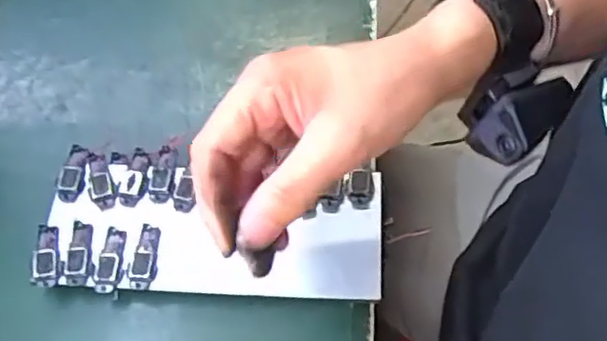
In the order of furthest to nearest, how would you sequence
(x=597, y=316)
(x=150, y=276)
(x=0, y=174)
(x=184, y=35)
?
(x=184, y=35), (x=0, y=174), (x=150, y=276), (x=597, y=316)

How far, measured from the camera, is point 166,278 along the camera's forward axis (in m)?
0.35

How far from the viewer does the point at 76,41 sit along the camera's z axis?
455 millimetres

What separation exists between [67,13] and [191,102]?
12.8 centimetres

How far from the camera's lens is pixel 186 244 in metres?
0.36

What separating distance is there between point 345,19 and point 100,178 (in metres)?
0.22

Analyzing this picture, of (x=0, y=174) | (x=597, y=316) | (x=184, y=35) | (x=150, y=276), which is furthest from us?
(x=184, y=35)

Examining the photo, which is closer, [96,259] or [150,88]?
[96,259]

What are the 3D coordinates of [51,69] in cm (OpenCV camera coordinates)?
(-18.5, -7.4, 44.7)

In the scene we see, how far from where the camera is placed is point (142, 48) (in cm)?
45.6

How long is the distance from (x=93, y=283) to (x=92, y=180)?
0.07m

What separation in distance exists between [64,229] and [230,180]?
6.35 inches

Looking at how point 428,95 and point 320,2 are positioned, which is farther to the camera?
point 320,2

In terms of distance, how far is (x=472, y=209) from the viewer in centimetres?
51.3

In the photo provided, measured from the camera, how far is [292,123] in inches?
10.52

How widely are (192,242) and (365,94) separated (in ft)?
0.53

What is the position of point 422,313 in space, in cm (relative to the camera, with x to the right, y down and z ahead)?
(10.8, 13.0, 55.2)

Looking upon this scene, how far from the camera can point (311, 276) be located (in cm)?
35.1

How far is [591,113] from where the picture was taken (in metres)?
0.26

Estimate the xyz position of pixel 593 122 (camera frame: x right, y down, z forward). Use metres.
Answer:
(0.121, -0.020, 0.253)

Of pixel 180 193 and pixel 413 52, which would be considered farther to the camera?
pixel 180 193

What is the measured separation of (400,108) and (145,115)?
0.23 metres

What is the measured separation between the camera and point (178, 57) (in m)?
0.45
